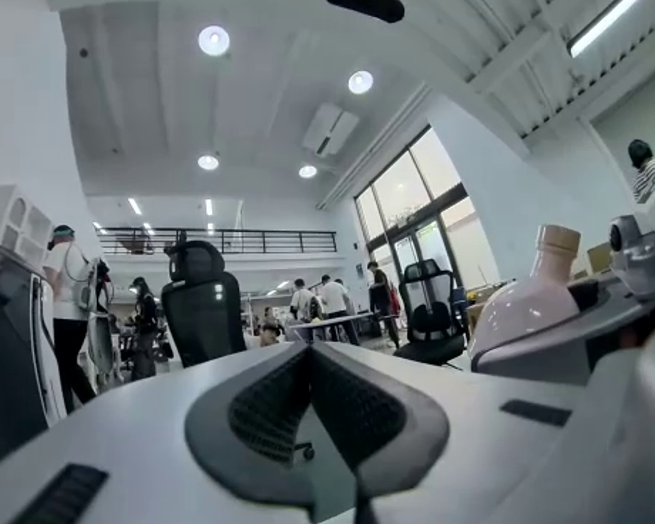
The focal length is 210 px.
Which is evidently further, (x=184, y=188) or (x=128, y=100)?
(x=184, y=188)

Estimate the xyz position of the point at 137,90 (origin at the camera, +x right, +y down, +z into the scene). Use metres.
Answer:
(-4.101, -3.652, 2.736)

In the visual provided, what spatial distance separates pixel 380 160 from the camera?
5318mm

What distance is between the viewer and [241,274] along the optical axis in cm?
589.5

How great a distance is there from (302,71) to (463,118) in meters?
3.35

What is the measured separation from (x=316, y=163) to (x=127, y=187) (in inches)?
218.55

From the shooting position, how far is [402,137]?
4.70m

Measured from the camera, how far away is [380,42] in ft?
3.31

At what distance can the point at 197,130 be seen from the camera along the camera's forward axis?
13.844 feet

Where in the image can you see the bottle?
(536, 296)

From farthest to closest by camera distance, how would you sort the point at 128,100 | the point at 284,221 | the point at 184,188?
the point at 284,221 → the point at 184,188 → the point at 128,100

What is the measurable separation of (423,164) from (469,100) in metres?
3.20

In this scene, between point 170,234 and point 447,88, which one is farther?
point 170,234

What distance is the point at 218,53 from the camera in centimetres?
223.1

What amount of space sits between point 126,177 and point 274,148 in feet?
14.03

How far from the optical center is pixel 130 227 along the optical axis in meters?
4.74

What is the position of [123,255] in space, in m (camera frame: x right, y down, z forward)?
(-5.106, -0.026, 4.078)

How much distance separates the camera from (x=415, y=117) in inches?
158.78
